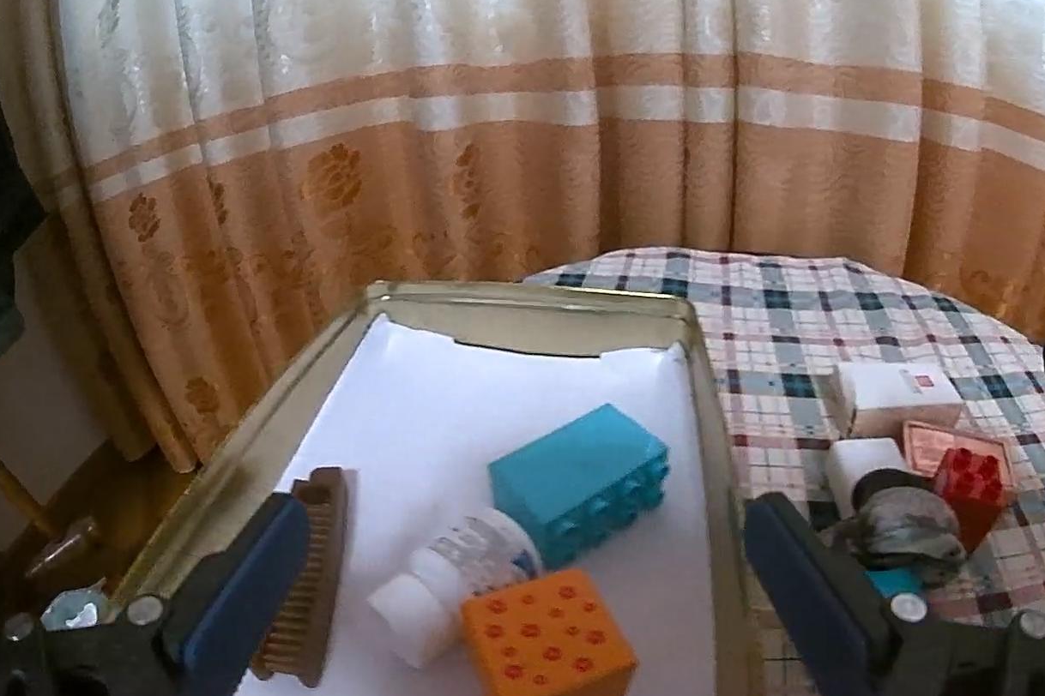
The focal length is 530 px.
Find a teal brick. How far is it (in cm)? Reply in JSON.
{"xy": [580, 482], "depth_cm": 19.0}
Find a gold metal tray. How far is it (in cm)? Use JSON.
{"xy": [712, 412], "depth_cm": 21.1}
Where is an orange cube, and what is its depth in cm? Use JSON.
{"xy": [549, 654], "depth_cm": 12.3}
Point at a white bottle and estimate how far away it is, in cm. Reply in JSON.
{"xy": [447, 575], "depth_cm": 15.2}
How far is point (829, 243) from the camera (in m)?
0.445
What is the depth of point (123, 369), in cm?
84.6
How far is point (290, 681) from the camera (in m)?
0.143
